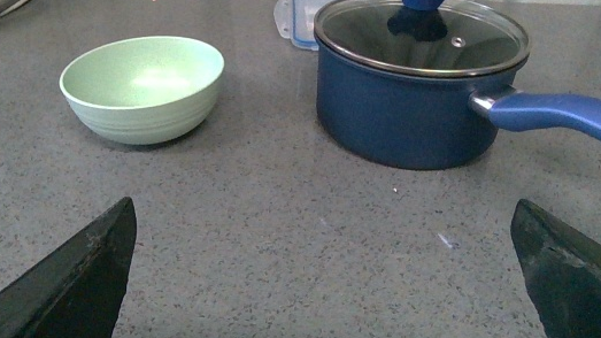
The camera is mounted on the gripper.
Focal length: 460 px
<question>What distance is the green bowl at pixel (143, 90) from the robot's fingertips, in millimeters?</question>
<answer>355 mm</answer>
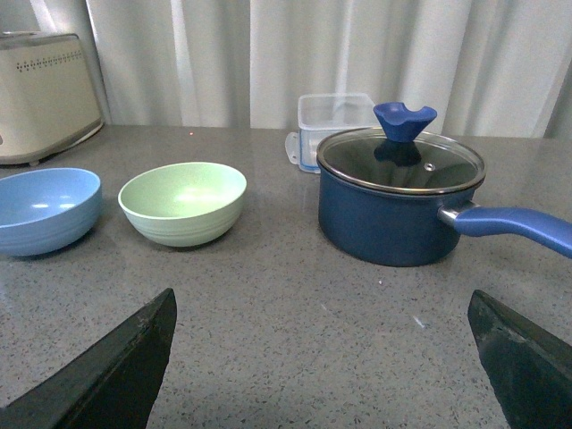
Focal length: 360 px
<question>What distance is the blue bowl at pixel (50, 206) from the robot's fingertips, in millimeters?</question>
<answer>439 mm</answer>
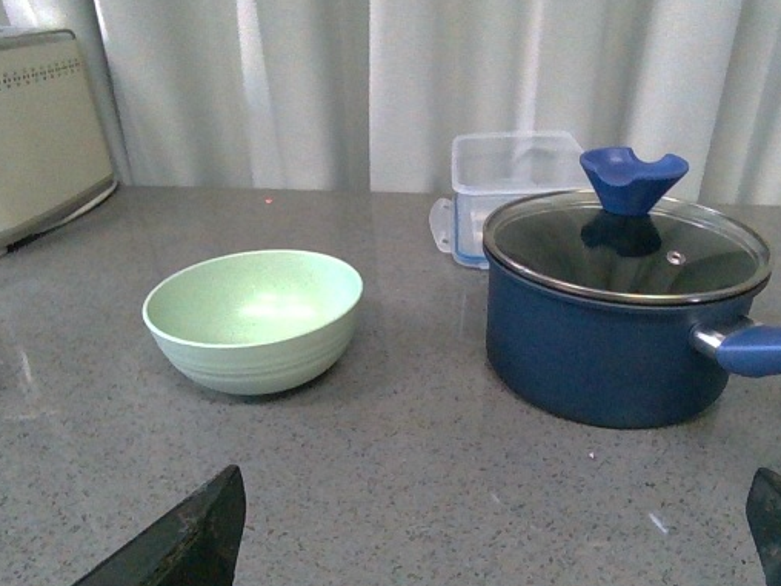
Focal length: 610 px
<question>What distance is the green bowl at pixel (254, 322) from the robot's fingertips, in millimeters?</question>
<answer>355 mm</answer>
